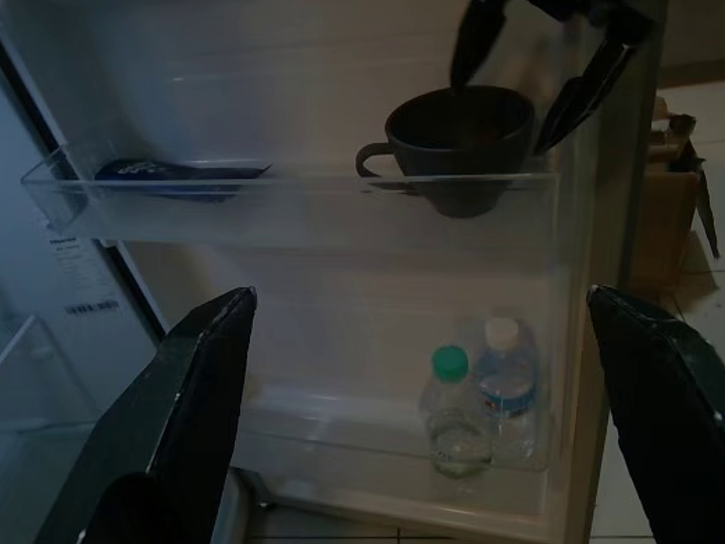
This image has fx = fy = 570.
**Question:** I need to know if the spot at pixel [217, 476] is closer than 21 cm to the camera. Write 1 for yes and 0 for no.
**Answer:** 1

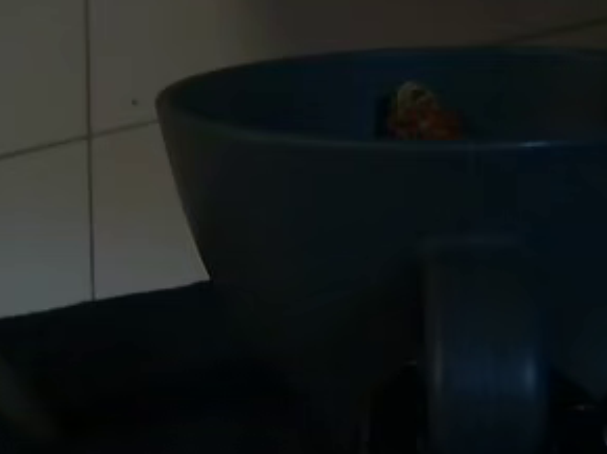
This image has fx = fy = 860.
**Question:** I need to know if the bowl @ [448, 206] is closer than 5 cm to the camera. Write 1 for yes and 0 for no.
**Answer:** 0

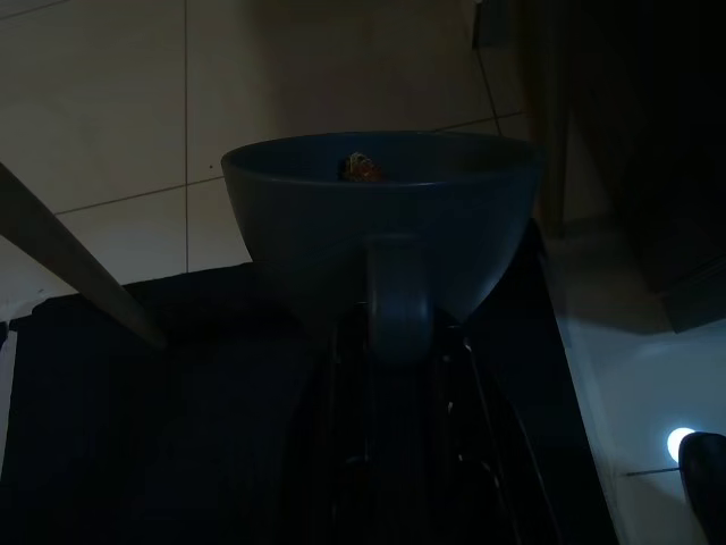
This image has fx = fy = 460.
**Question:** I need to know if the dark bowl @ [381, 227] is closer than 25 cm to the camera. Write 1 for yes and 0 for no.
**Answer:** 1

